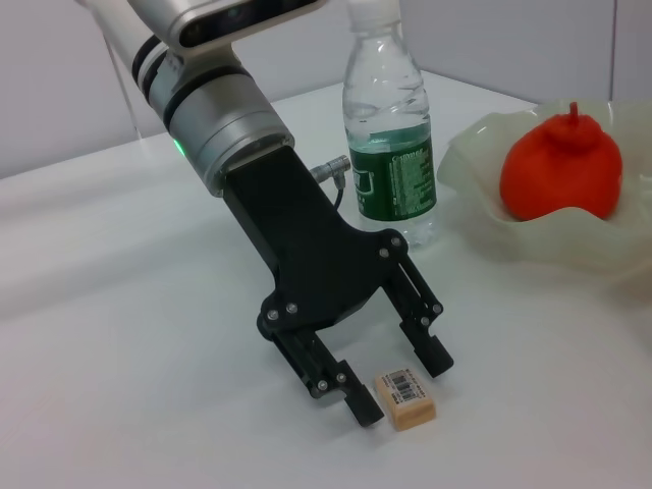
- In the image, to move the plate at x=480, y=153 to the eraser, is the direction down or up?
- Down.
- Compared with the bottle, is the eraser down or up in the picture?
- Down.
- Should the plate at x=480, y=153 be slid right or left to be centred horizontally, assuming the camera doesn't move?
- Left.
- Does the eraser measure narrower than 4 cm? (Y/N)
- Y.
